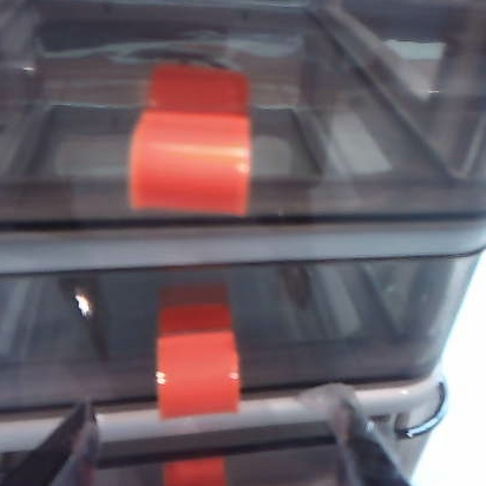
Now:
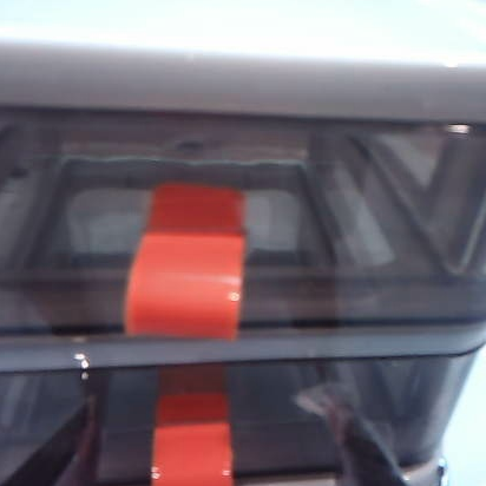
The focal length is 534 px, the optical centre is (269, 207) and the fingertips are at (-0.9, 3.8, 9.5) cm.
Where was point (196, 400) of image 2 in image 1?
[197, 307]
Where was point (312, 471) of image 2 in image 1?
[311, 385]
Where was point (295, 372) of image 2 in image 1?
[295, 283]
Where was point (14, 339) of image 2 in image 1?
[14, 236]
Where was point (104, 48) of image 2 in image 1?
out of view
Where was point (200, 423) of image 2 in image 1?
[203, 332]
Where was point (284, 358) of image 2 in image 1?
[286, 259]
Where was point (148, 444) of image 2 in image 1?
[150, 356]
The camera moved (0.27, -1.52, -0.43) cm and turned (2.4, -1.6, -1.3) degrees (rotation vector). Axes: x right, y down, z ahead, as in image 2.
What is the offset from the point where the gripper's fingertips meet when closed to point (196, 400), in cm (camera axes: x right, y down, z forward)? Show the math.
Same point in image 1: (197, 307)
Lens distortion: small
Corrected for the turn = (197, 307) rotated by (-2.4, 1.6, 1.3) degrees = (209, 328)
Shift in y = 328 − 400 = -72 px
Pixels from centre = 328 − 207 = 121 px
Depth = (focal length × move down − pixels from centre × move ahead) / shift = (534 × (-1.52) − 121 × (-0.43)) / (-72) = (-811.68 − (-52.03)) / (-72) = -759.65 / (-72) = 10.6 cm
Right of the camera = (x − centre x) × depth / focal length = (196 − 269) × 10.6 / 534 = -1.4 cm
Down from the camera = (y − centre y) × depth / focal length = (400 − 207) × 10.6 / 534 = 3.8 cm
From the fingertips = (right, down, depth) − fingertips = (-1.4, 3.8, 10.6) − (-0.9, 3.8, 9.5) = (-0.5, 0.0, 1.1) cm
Between the fingers? maybe
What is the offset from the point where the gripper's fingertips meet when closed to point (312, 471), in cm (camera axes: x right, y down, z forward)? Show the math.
Same point in image 1: (311, 385)
Lens distortion: small
Corrected for the turn = (311, 385) rotated by (-2.4, 1.6, 1.3) degrees = (322, 412)
Shift in y = 412 − 471 = -59 px
Pixels from centre = 412 − 207 = 205 px
Depth = (focal length × move down − pixels from centre × move ahead) / shift = (534 × (-1.52) − 205 × (-0.43)) / (-59) = (-811.68 − (-88.15)) / (-59) = -723.53 / (-59) = 12.3 cm
Right of the camera = (x − centre x) × depth / focal length = (312 − 269) × 12.3 / 534 = 1.0 cm
Down from the camera = (y − centre y) × depth / focal length = (471 − 207) × 12.3 / 534 = 6.1 cm
From the fingertips = (right, down, depth) − fingertips = (1.0, 6.1, 12.3) − (-0.9, 3.8, 9.5) = (1.9, 2.3, 2.8) cm
Between the fingers? no
